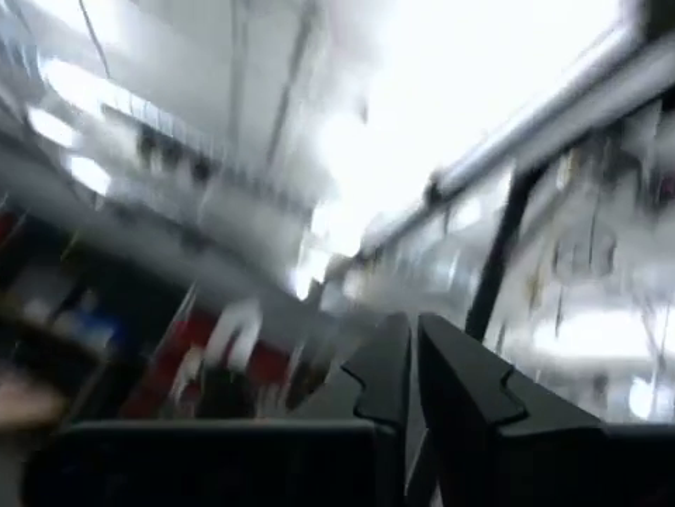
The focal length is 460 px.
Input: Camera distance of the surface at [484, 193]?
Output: 2.04m
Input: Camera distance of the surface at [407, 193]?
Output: 2.36m
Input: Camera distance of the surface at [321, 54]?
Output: 1.92m
